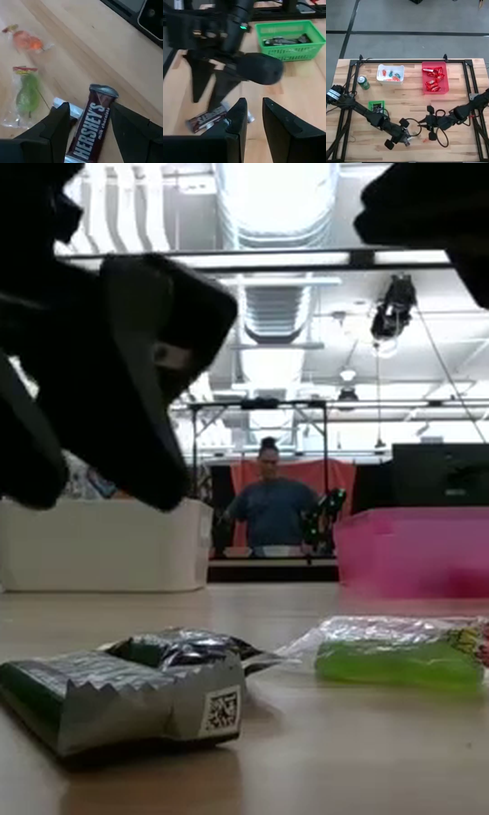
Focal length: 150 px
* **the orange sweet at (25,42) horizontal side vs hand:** Left.
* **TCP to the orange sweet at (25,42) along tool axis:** 0.103 metres.
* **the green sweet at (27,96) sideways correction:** Left: 0.066 metres.
